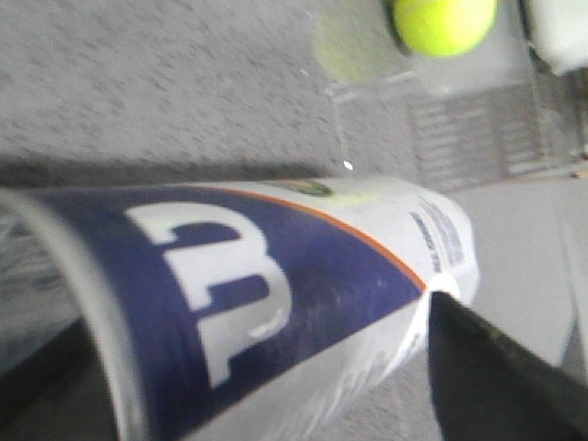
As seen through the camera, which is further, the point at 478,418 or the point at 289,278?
the point at 289,278

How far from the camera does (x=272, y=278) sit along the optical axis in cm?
11.2

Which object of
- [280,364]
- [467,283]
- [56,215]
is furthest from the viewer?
[467,283]

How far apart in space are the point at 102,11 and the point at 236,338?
5.04 inches

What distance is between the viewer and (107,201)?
0.10 meters

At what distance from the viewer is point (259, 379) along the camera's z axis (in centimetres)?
10.3

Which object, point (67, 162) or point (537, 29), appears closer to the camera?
point (67, 162)

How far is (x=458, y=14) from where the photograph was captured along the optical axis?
1.209 feet

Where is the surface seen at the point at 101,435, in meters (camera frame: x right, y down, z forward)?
(-0.029, 0.032, 0.088)

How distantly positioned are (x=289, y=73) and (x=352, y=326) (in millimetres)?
165

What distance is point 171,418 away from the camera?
3.43 inches

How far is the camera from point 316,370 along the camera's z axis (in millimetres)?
120

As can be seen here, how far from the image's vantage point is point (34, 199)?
0.302 feet

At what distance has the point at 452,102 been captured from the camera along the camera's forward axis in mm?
472

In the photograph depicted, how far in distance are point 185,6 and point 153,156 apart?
0.06 metres

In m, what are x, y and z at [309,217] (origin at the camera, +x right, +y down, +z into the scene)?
(0.004, -0.001, 0.134)

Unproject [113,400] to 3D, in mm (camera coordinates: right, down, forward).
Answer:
(-25, 25, 82)

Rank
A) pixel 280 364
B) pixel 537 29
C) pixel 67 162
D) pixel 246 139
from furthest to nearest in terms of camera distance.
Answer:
pixel 537 29 → pixel 246 139 → pixel 67 162 → pixel 280 364

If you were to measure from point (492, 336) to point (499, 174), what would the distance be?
51.1cm

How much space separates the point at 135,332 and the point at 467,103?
47.5 cm

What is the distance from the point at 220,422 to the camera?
0.10 meters

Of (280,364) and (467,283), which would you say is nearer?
(280,364)

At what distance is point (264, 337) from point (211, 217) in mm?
25
